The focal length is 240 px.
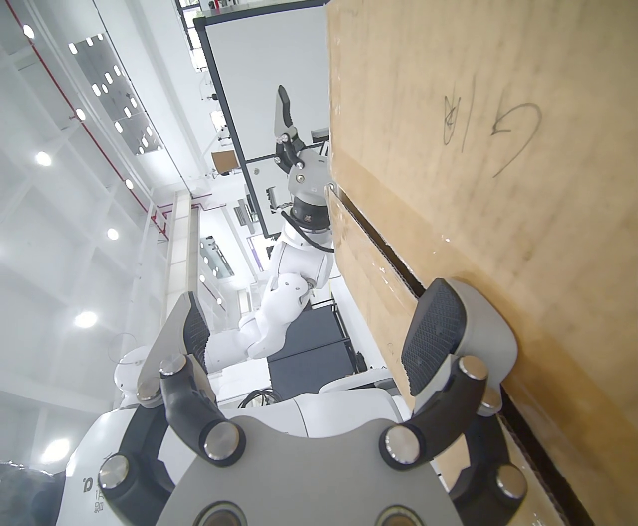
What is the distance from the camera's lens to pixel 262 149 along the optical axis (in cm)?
74.5

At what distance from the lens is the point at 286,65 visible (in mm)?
609

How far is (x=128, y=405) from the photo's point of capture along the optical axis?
1.450ft

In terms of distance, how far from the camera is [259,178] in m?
0.808

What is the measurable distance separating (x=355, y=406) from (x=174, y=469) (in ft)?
0.997

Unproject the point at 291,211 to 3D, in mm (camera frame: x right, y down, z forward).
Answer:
(-42, -74, 360)

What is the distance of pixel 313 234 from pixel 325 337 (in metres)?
2.212

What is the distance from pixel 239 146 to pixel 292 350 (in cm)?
212.0

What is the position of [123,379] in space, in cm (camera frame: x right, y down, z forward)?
(-39.3, 23.2, 46.9)

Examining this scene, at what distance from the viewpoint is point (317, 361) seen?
232.8 centimetres

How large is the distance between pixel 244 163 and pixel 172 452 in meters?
0.721

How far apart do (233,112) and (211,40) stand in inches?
6.43

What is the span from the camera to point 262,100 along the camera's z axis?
0.649 metres

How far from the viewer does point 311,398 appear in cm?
48.1

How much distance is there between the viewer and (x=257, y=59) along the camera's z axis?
0.580 m

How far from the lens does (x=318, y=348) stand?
2.389 metres

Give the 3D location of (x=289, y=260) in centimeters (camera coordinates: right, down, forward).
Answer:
(-4.9, -0.3, 40.2)
